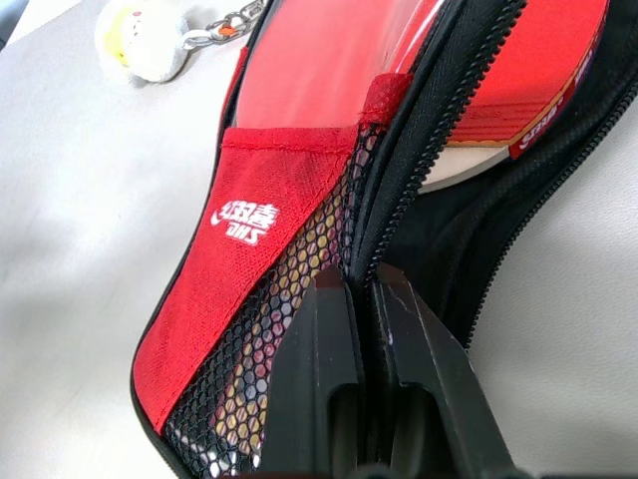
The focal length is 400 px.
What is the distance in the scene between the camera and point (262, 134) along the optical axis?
169mm

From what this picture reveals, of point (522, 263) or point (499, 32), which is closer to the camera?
point (499, 32)

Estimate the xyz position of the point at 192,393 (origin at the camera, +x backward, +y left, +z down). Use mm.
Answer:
(-122, 38, 48)

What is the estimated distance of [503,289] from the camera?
5.03 inches

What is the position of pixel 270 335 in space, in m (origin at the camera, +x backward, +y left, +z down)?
(-0.114, 0.013, 0.028)

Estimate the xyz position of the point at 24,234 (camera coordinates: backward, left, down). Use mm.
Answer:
(-320, 239, -5)

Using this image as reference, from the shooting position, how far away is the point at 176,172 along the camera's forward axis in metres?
0.239

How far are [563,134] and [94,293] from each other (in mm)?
257

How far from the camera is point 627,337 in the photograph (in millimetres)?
110

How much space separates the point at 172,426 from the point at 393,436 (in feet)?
0.273

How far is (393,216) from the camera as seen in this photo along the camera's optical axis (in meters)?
0.079

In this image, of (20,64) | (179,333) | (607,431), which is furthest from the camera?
(20,64)

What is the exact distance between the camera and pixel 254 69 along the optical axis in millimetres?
180

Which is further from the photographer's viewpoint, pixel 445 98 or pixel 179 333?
pixel 179 333

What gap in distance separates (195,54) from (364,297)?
25.3 cm

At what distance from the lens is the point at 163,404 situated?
126 millimetres

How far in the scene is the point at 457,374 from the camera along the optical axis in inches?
2.48

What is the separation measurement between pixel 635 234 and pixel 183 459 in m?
0.150

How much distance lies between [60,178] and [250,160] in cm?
23.7

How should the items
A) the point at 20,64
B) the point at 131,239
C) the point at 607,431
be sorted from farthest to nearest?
the point at 20,64, the point at 131,239, the point at 607,431

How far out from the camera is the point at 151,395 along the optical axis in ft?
0.445

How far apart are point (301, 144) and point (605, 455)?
134mm

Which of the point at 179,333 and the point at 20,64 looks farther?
the point at 20,64
